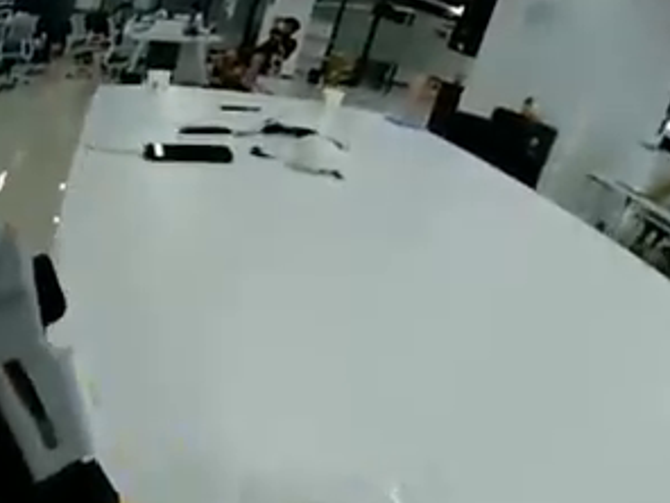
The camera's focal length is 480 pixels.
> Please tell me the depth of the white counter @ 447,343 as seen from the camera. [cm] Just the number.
48.8
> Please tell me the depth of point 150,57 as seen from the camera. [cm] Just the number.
408.5
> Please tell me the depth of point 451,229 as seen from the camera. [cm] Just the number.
81.1
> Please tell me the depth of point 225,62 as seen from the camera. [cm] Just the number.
448.5
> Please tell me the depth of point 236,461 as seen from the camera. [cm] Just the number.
30.0
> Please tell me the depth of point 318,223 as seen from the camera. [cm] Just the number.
69.1
